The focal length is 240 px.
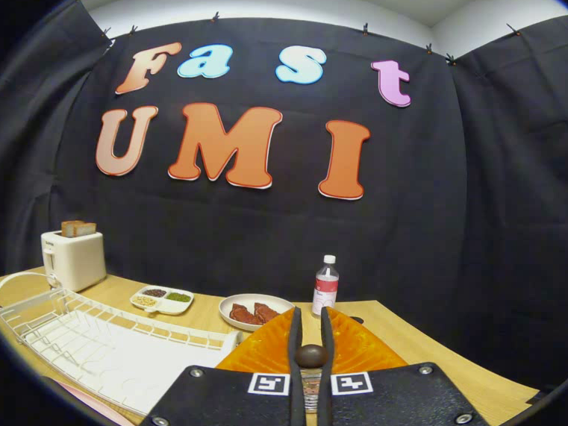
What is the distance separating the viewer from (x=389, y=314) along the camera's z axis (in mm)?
578

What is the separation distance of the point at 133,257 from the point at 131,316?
48.6 centimetres

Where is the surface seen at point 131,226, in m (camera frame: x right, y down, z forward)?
(-0.542, 0.056, 0.745)

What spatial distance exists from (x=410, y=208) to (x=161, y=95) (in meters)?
1.066

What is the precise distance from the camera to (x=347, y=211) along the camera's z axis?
783 mm

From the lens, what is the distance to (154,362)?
267 millimetres

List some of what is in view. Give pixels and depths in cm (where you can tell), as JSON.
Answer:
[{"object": "light wooden table", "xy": [422, 348], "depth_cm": 36.5}, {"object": "orange plate", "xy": [358, 349]}, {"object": "white toaster", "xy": [75, 258]}, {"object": "white wire dish rack", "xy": [108, 348]}, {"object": "divided condiment dish", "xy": [162, 298], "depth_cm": 55.0}, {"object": "bottle", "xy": [325, 286], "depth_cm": 57.0}]

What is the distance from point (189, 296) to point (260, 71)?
0.919 metres

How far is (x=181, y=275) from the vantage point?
0.746 metres

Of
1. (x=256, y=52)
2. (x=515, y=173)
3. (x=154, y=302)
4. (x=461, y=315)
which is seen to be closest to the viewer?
(x=154, y=302)

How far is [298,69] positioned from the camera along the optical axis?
801 mm

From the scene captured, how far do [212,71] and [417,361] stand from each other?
118.3 cm

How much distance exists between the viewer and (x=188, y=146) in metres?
0.762

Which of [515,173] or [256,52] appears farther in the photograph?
[256,52]

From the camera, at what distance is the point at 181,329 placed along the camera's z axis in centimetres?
34.0

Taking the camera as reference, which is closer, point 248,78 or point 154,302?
point 154,302

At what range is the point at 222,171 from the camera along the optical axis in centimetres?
76.7

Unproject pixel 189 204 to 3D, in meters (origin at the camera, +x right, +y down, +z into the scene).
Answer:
(-0.308, -0.032, 0.758)
